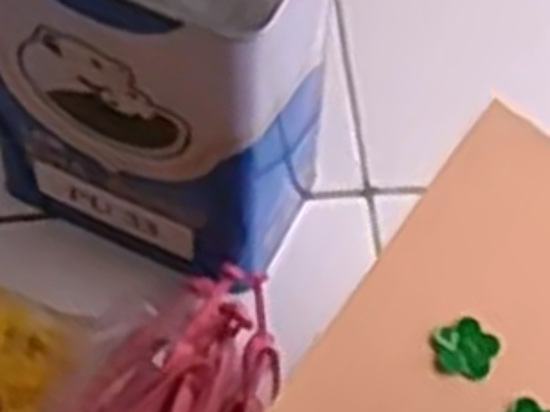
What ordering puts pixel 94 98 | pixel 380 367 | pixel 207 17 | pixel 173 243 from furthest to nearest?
pixel 173 243
pixel 94 98
pixel 207 17
pixel 380 367

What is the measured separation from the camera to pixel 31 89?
0.693 metres

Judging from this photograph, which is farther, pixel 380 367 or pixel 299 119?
pixel 299 119

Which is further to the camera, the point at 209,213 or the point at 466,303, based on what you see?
the point at 209,213

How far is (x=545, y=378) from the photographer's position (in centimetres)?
50.5

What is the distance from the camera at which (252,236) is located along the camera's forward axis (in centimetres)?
74.0

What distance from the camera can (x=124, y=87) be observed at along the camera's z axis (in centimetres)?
66.2

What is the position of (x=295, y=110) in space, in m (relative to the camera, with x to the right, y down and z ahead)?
(0.012, -0.054, 0.789)

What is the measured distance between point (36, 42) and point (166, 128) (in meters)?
0.075

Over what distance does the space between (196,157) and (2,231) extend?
0.582ft

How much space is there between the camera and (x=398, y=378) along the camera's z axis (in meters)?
0.503

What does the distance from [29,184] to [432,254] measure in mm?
332

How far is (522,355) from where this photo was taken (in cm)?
50.8

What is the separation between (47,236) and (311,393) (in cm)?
34.6

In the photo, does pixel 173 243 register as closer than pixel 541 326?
No

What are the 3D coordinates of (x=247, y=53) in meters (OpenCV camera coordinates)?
(-0.012, -0.067, 0.603)

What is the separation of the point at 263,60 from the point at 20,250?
25.8 cm

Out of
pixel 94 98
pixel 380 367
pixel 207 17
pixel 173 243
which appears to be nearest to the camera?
pixel 380 367

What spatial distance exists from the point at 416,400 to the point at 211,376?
24.7 cm

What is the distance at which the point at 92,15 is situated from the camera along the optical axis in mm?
627

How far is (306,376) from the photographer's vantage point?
50.3cm

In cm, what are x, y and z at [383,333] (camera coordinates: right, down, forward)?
(4.0, 4.7, 51.0)

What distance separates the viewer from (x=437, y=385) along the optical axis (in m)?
0.503
